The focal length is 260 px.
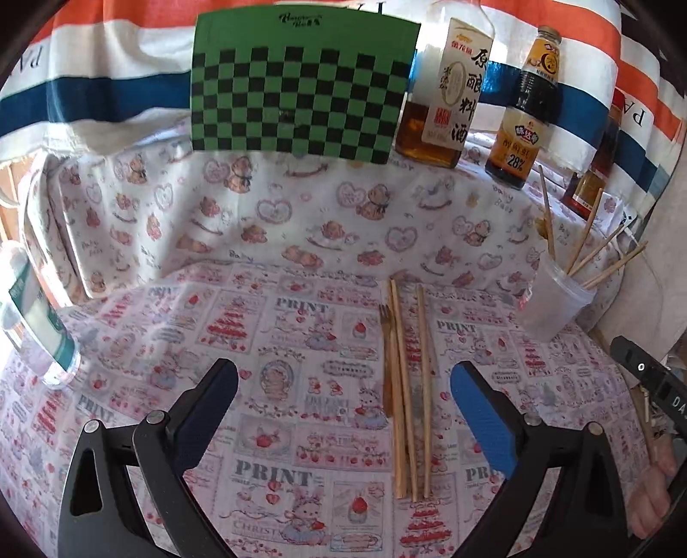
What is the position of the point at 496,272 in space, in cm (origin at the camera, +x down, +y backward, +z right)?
(-1.9, -31.3, 20.8)

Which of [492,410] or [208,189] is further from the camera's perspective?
[208,189]

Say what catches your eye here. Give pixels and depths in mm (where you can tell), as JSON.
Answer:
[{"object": "cup", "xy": [554, 301], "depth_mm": 243}, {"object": "small fork", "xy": [387, 356], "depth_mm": 236}, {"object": "plastic bottle", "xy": [39, 318]}, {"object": "green checkered box", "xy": [301, 86], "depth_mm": 154}]

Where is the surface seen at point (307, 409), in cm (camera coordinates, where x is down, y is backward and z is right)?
(9.5, -18.7, -2.7)

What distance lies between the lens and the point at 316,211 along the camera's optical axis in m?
0.247

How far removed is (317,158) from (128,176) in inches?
8.60

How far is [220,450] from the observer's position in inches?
5.80

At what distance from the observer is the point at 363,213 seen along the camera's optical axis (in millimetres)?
250

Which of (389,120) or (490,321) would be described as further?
(490,321)

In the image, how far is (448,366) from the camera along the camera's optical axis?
0.237 metres

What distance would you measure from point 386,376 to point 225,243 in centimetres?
21.9

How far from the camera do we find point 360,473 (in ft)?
0.504

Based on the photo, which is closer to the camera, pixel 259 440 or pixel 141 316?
pixel 259 440

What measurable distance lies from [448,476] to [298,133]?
0.296m

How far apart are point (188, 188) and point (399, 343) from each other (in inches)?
10.28

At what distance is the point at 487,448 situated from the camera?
6.7cm

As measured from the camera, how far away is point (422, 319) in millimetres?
272

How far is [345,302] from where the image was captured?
0.282m
